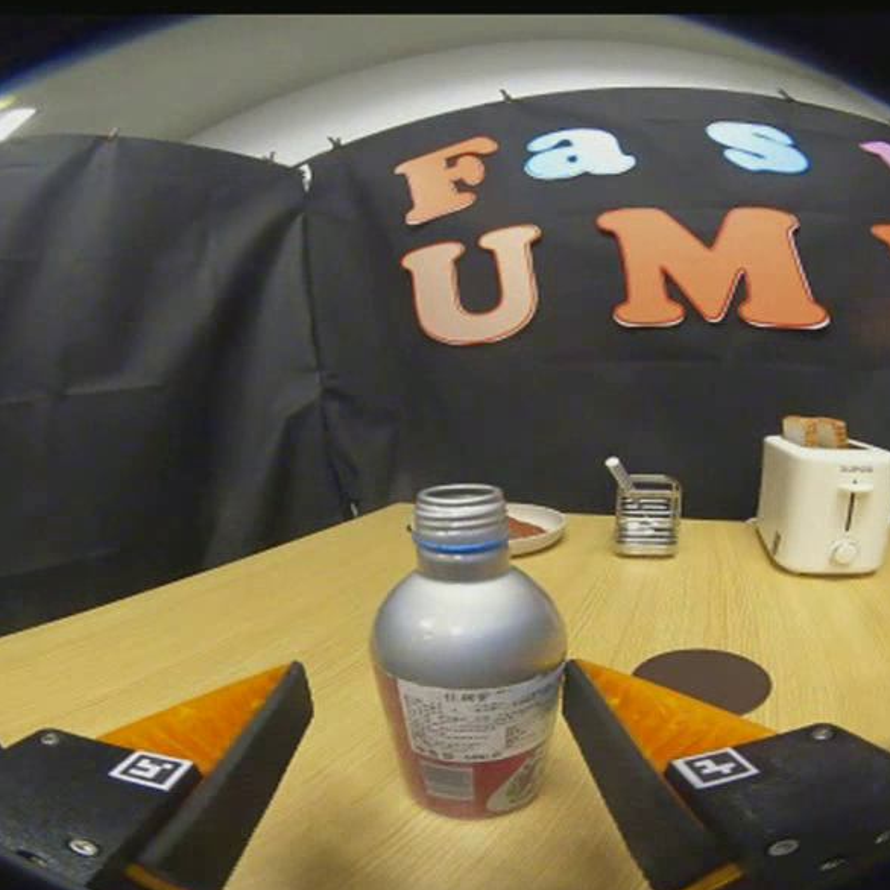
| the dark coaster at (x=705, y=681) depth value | 28.3 cm |
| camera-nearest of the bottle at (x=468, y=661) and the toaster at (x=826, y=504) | the bottle |
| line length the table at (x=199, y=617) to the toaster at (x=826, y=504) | 66.7 cm |
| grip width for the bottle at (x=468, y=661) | 6.8 cm |
